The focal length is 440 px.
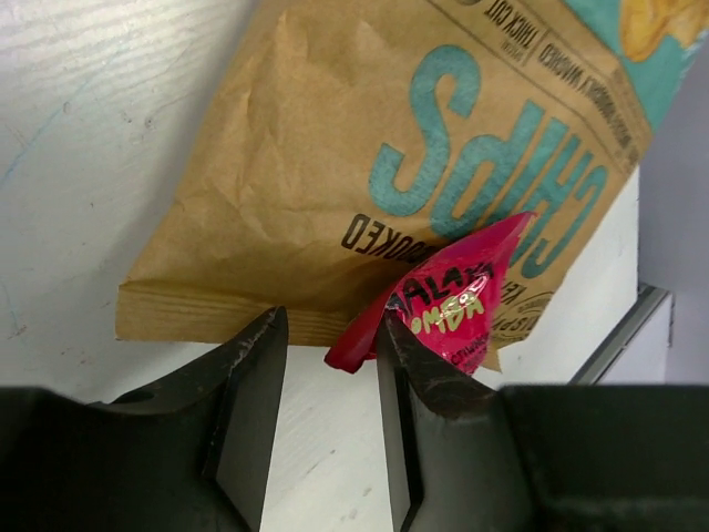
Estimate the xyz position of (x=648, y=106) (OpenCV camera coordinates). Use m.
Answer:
(0.122, -0.066, 0.173)

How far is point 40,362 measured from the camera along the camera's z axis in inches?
5.36

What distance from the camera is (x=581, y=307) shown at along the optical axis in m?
0.363

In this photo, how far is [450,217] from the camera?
0.484ft

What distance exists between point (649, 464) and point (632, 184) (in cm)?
41.0

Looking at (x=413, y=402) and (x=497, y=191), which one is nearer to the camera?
(x=413, y=402)

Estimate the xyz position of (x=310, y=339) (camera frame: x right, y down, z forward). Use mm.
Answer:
(-13, 26, 165)

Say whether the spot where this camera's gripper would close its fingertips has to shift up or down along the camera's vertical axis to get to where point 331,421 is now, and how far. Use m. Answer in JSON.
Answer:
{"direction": "down", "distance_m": 0.061}

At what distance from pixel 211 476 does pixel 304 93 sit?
99 mm

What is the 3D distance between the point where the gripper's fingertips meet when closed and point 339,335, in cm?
2.2

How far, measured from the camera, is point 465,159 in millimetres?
141

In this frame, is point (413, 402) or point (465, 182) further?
point (465, 182)

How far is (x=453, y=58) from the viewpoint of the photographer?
0.422ft

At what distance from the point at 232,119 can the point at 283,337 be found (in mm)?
68

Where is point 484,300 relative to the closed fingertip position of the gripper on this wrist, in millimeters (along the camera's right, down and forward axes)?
(60, -5, 22)

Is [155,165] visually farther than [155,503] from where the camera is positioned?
Yes

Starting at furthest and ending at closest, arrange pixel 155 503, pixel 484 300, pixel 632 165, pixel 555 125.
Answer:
pixel 632 165 → pixel 484 300 → pixel 555 125 → pixel 155 503

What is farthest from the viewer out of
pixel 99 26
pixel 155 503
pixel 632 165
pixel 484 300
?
pixel 632 165

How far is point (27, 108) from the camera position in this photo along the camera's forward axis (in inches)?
4.64

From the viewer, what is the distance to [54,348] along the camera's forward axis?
5.42 inches

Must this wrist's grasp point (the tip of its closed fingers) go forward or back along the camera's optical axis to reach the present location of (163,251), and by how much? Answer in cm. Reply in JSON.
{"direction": "back", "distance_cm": 2.7}

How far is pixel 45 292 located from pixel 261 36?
0.328ft

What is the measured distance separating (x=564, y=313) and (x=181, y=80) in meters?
0.323

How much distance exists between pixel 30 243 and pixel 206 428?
0.097 meters

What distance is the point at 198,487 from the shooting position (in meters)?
0.066

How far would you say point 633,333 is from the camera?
0.454 metres

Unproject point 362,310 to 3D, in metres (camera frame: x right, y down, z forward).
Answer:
(0.006, 0.016, 0.169)
